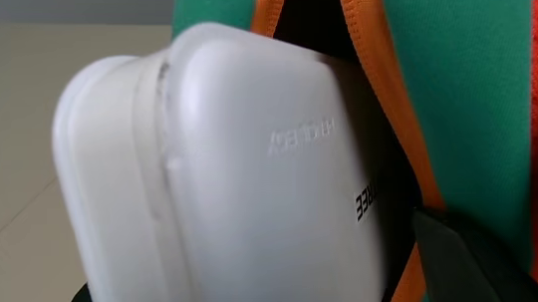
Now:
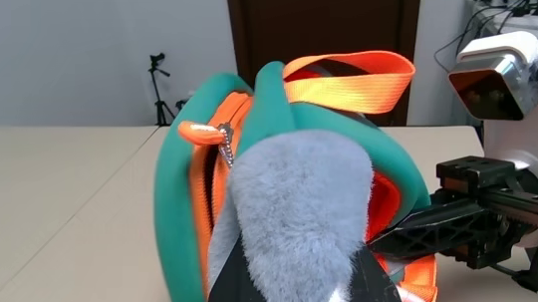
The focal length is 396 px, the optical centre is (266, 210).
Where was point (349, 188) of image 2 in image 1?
moved
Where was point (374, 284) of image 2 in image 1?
on the gripper
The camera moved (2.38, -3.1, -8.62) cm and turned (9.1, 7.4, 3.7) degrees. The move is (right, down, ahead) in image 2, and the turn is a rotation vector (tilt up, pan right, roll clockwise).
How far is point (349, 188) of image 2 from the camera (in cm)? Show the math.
Same point in image 1: it moved, so can't triangulate
Depth by eye ~ 11.0 cm
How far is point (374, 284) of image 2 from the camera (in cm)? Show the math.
Same point in image 1: it moves with the camera, so can't triangulate
Depth by eye ~ 9.1 cm
